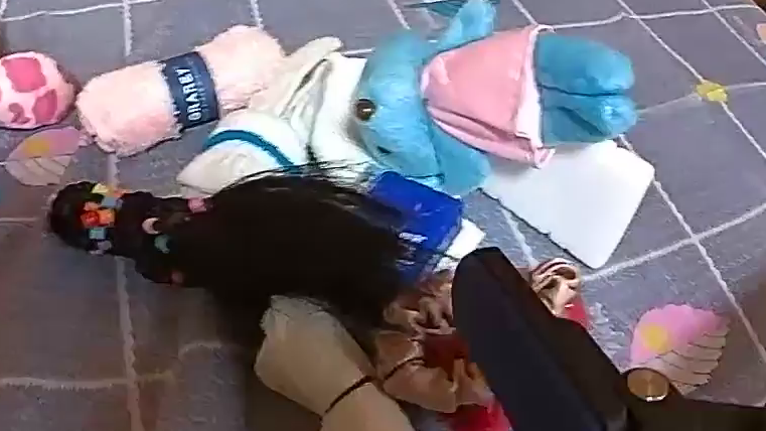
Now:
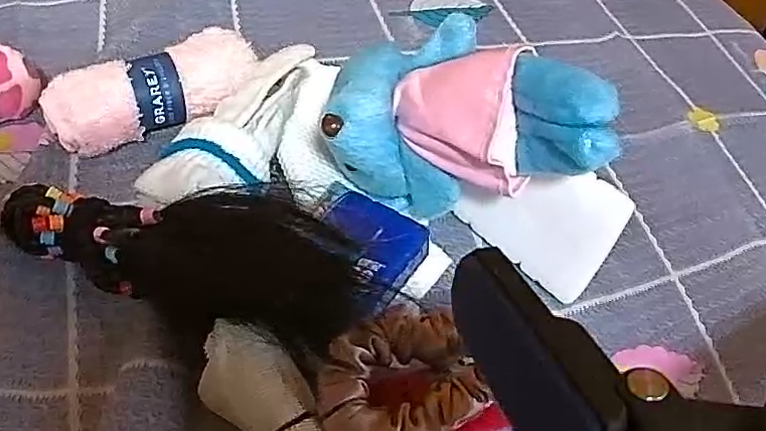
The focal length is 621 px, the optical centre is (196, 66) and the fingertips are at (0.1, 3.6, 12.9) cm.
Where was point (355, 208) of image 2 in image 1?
[393, 187]
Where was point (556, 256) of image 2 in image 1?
[581, 224]
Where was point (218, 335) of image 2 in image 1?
[275, 310]
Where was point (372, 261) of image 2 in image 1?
[414, 234]
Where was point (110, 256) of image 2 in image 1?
[160, 246]
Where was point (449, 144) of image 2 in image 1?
[477, 120]
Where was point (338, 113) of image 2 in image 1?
[370, 97]
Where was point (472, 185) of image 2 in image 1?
[501, 159]
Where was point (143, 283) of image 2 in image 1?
[193, 271]
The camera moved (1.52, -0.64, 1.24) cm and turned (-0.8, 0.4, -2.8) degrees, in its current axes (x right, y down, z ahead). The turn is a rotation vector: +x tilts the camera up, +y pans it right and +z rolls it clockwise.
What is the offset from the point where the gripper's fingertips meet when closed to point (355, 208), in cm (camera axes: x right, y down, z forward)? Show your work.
Same point in image 1: (393, 187)
Lens distortion: small
With the camera's turn undone = (393, 187) rotated by (0.8, -0.4, 2.8) degrees = (382, 187)
Parallax in x = 382 - 355 = 27 px
Pixels from centre = 382 - 196 = 186 px
Depth = (focal length * move right - pixels from centre * move ahead) / parallax = (621 * 1.52 - 186 * 1.24) / 27 = (943.92 - 230.64) / 27 = 713.28 / 27 = 26.4 cm
Right of the camera ≈ 7.1 cm
Down from the camera ≈ 6.3 cm
From the fingertips = (right, down, depth) - fingertips = (7.1, 6.3, 26.4) - (0.1, 3.6, 12.9) = (7.0, 2.7, 13.5) cm
Between the fingers? no
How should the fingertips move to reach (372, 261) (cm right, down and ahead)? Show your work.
Same point in image 1: (414, 234)
Lens distortion: too large to triangulate
Depth ≈ 23.4 cm
Right of the camera ≈ 7.1 cm
Down from the camera ≈ 7.8 cm
From the fingertips = (right, down, depth) - fingertips = (7.1, 7.8, 23.4) - (0.1, 3.6, 12.9) = (7.0, 4.2, 10.5) cm
Between the fingers? no
